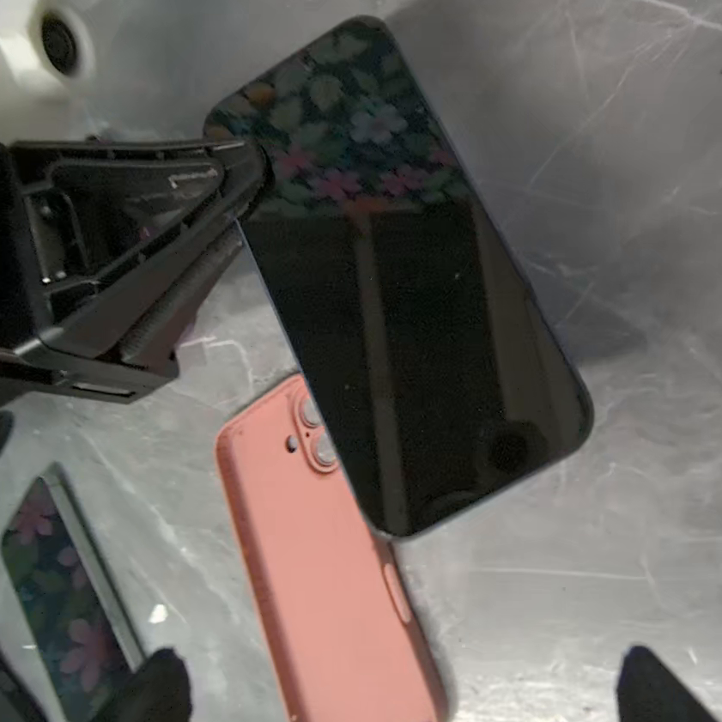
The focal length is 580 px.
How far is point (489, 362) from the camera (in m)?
0.157
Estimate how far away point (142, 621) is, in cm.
32.0
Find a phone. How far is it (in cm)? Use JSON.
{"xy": [441, 376], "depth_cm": 15.9}
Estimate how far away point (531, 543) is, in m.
0.215
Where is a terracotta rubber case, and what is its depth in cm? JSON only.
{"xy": [355, 670], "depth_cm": 24.8}
